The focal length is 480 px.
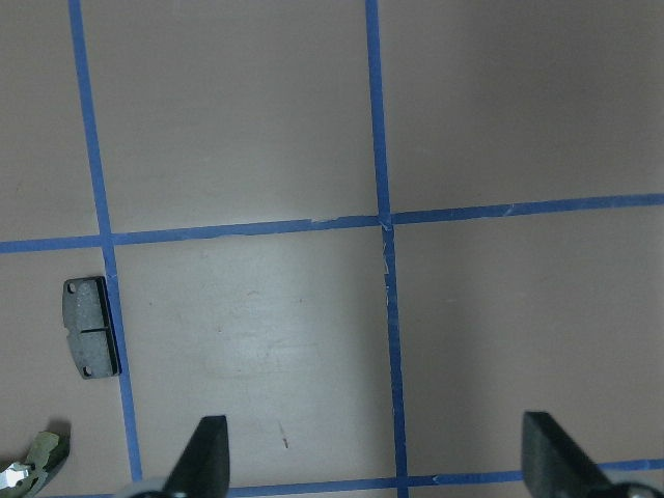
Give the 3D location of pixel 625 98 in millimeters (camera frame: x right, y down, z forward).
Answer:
(238, -125, 393)

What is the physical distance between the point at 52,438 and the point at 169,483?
1.270 ft

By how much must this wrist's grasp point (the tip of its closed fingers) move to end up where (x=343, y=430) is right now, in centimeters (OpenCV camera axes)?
(-0.4, 10.3, 27.2)

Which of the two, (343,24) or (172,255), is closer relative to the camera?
(343,24)

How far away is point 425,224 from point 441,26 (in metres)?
0.160

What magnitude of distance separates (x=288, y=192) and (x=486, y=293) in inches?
7.47

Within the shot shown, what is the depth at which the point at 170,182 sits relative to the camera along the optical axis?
40.7 cm

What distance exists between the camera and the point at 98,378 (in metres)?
0.428

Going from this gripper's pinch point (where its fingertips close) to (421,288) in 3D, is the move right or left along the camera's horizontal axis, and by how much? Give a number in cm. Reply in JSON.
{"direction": "right", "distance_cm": 6.3}

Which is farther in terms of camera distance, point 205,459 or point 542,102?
point 542,102

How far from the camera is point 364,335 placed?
42.1 centimetres

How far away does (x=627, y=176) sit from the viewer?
1.314 feet

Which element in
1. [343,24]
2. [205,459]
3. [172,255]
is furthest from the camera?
[172,255]

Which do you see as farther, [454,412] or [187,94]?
[454,412]

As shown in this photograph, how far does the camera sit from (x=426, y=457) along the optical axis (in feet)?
1.425

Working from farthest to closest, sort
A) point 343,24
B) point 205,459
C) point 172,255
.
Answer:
point 172,255 > point 343,24 > point 205,459

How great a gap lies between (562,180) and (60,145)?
422 mm

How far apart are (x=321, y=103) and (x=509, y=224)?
0.188 meters

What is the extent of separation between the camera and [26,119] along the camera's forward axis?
1.319 ft

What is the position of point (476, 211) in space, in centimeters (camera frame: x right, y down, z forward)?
(12.0, -3.4, 40.6)

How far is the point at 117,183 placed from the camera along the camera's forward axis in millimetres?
408

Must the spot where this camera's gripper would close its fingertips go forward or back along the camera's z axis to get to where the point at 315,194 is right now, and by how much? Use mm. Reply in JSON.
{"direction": "forward", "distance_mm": 246}

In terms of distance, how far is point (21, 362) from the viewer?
428 mm

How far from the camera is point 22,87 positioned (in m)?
0.399

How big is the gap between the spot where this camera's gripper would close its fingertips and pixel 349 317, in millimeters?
259

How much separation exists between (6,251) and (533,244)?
1.488 feet

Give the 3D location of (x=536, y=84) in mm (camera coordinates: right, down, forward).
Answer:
(165, -136, 393)
